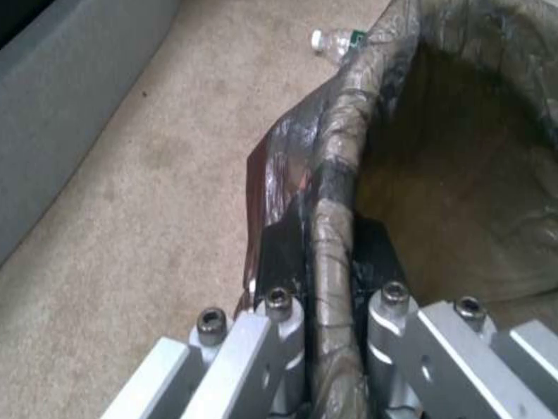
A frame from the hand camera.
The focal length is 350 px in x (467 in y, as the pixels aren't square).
The surface at <175, 311> sits four hundred seventy-three millimetres from the camera.
The surface at <127, 78> sits seven hundred twenty-one millimetres from the camera.
The surface at <104, 159> sits six hundred twenty-eight millimetres from the camera.
The surface at <291, 87> sits seven hundred twenty-five millimetres from the camera.
The surface at <292, 11> sits eight hundred eighty-nine millimetres from the camera.
The surface at <171, 21> sits eight hundred fifty-four millimetres from the camera.
From where the picture was taken, the surface at <38, 217> is about five hundred sixty-one millimetres away.
